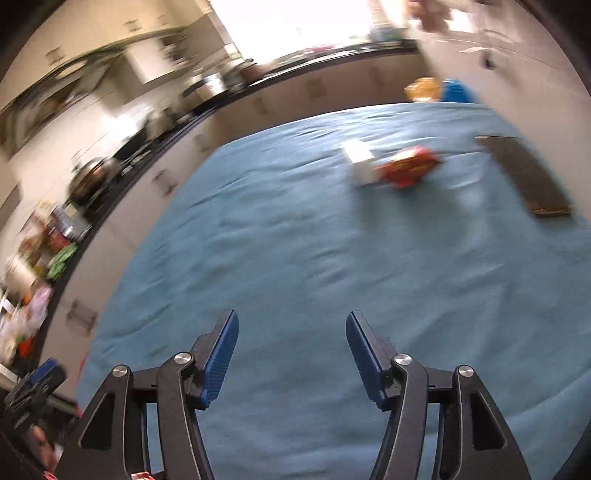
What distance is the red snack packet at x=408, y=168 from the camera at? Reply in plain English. Roughly 19.2cm from the viewpoint.
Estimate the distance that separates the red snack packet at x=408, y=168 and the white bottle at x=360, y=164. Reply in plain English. Around 5.1cm, point to point.
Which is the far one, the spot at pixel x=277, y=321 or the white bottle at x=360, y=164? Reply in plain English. The white bottle at x=360, y=164, I'd say.
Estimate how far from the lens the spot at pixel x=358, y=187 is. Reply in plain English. I'd estimate 23.7cm.
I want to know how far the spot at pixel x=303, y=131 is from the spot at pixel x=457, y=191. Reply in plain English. 32.3cm or so.
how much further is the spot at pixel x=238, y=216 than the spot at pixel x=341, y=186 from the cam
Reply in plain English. Something like 4.2cm.
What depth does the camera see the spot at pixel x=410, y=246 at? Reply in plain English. The camera is 16.8cm from the spot at pixel x=410, y=246.
